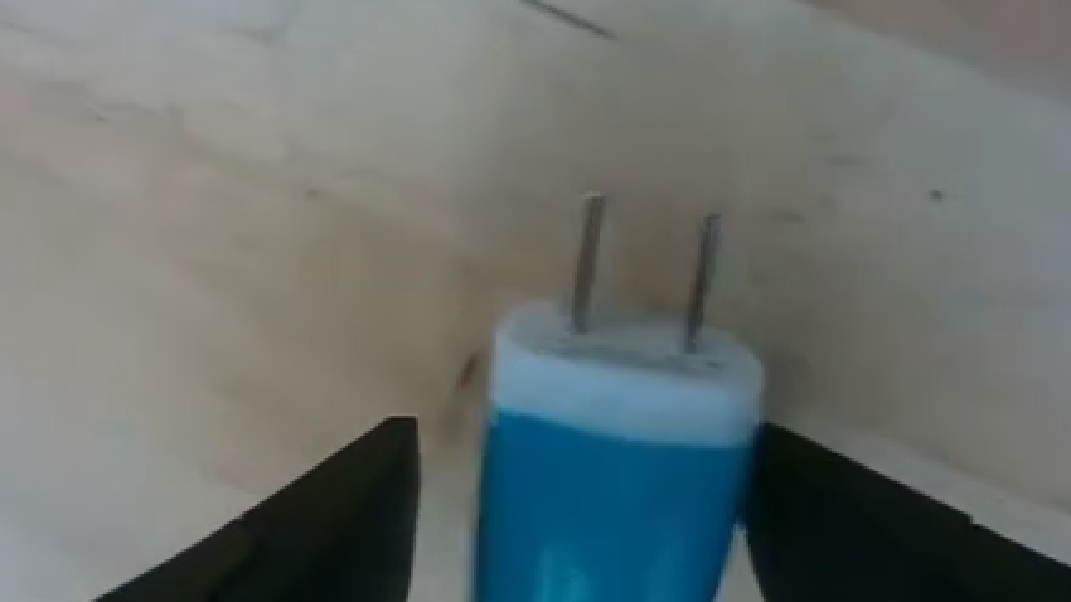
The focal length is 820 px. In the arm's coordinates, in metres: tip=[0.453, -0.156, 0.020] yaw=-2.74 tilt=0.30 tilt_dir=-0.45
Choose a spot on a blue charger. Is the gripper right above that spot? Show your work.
Blue charger: at (626, 399)
Going straight down, the gripper lands at: (581, 452)
Gap right in the image: about 0.008 m
Gap up in the image: about 0.013 m
Image right, in the arm's axes = (cos(yaw), sin(yaw)) = (cos(-2.74), sin(-2.74)) = (-0.920, -0.391)
Image up, in the arm's axes = (-sin(yaw), cos(yaw)) = (0.391, -0.920)
Move = gap right * image right + gap up * image up = 0.008 * (-0.920, -0.391) + 0.013 * (0.391, -0.920) = (-0.002, -0.015) m
New position = tip + move = (0.453, -0.156) + (-0.002, -0.015) = (0.451, -0.171) m
Length of the move = sqrt((-0.002)^2 + (-0.015)^2) = 0.015 m
Lined up (within 0.02 m)? 0.015 < 0.02, so yes
